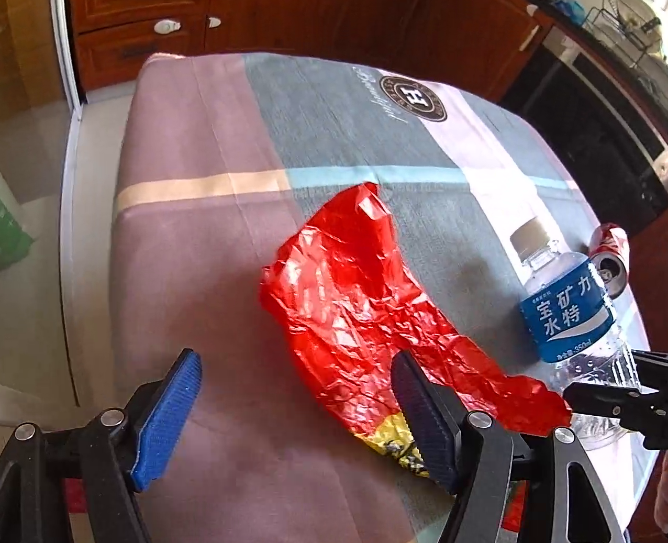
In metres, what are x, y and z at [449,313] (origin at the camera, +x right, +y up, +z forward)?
(0.067, -0.024, 0.175)

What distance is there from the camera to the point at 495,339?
0.18 meters

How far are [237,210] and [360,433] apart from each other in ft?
0.40

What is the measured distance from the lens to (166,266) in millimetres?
132

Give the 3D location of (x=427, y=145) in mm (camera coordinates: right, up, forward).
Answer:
(84, 108, 256)

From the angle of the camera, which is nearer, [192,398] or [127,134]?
[192,398]

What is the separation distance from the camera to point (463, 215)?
0.22 metres

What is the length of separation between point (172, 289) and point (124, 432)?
0.253ft

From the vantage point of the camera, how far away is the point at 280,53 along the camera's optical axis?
0.94 metres

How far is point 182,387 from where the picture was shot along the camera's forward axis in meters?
0.09

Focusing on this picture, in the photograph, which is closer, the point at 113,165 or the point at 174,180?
the point at 174,180

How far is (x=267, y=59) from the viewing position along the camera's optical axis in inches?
9.85

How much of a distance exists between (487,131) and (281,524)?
1.356ft

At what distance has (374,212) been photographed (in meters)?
0.13

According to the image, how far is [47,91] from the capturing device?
1.611ft

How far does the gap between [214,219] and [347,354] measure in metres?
0.09

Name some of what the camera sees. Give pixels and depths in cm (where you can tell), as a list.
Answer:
- crumpled red plastic wrapper [355, 305]: 13.3 cm
- dark oven [606, 142]
- cloth-covered table [198, 258]: 14.0 cm

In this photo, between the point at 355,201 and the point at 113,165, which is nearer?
the point at 355,201
